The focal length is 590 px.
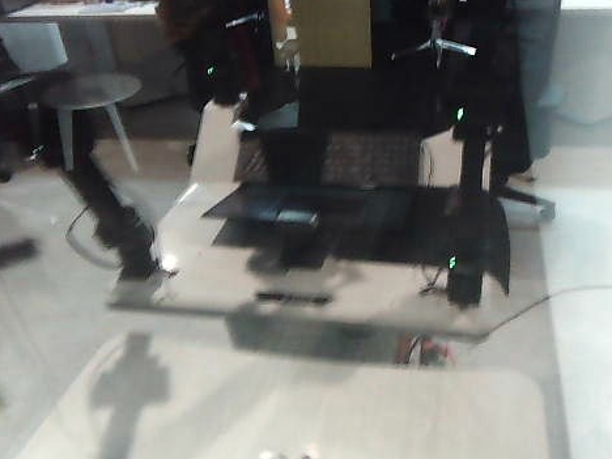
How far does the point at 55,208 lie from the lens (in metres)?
3.068

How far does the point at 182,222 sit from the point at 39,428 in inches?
20.90

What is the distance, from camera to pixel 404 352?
0.997 m

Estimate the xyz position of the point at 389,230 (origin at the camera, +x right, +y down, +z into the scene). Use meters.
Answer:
(0.169, 0.003, 1.203)

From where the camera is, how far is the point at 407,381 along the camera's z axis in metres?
0.928

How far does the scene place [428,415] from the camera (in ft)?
2.843

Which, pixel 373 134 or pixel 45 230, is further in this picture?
pixel 45 230

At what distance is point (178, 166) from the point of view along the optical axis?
3.455 metres

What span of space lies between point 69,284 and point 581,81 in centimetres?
279.1

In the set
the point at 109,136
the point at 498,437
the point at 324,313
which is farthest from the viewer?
the point at 109,136

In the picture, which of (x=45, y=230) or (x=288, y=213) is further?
(x=45, y=230)

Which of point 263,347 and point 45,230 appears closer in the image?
point 263,347

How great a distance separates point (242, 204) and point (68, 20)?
284.8cm

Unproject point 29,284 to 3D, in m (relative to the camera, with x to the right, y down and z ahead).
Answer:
(-1.105, 0.220, 2.489)

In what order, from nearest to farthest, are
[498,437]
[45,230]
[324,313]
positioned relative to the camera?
1. [498,437]
2. [324,313]
3. [45,230]

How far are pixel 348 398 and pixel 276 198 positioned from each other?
0.558m

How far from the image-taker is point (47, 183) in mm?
3325

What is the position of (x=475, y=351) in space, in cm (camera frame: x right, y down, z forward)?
(28.3, 20.4, 97.9)

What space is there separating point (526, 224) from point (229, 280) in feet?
5.778

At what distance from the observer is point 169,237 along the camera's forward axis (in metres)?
1.289

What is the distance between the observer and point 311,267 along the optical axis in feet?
3.789

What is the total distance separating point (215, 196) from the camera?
1.424 meters

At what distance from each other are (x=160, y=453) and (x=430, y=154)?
87.0 centimetres
